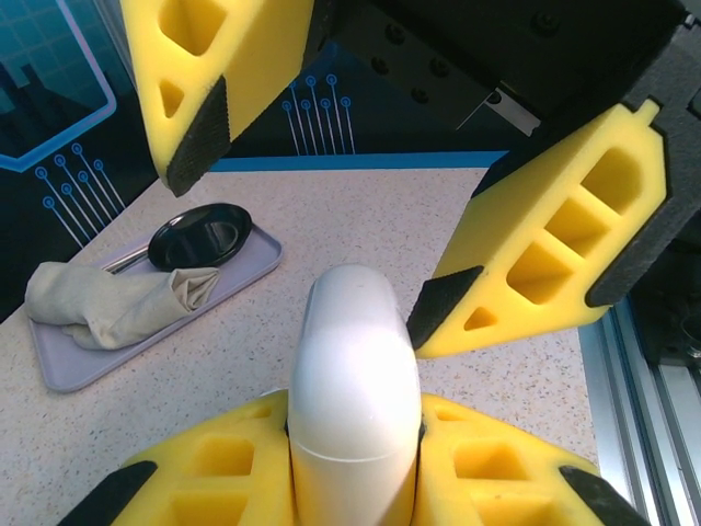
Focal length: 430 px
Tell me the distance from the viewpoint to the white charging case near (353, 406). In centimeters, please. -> Maybe 5.9 cm.
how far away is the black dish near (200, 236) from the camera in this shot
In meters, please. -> The black dish near (200, 236) sits about 0.624 m away.
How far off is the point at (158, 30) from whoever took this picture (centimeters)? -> Maybe 7.4 cm.
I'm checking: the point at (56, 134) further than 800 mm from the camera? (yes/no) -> no
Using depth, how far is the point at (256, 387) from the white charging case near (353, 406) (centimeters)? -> Just about 38.8 cm.
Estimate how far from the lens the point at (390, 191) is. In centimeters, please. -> Looks like 65.2 cm.
